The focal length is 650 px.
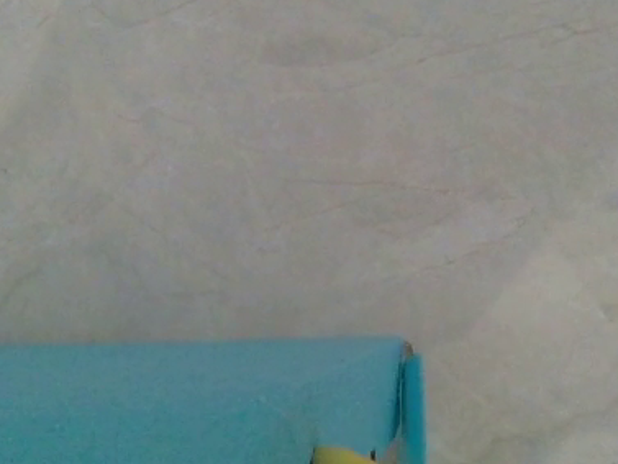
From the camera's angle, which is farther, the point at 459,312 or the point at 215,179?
the point at 215,179

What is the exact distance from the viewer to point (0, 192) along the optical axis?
25.5 centimetres

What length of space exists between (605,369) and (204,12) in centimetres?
18.9

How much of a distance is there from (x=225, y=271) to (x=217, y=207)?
0.024 meters

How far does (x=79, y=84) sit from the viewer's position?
256 millimetres

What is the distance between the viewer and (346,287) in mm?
218

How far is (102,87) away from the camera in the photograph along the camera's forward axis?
0.830 feet

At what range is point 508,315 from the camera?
0.205 metres

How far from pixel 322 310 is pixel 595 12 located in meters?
0.135

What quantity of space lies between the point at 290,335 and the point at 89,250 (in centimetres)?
8.5

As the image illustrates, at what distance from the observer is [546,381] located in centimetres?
19.9

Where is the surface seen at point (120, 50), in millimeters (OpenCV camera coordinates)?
(-75, -72, 254)

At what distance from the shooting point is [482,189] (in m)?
0.214

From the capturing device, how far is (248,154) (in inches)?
9.22

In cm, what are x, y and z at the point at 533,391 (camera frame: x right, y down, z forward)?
(6.9, 4.9, 19.9)

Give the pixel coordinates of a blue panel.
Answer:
(56, 438)

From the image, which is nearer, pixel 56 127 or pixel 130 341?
pixel 130 341

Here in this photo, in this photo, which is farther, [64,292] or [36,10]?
[36,10]
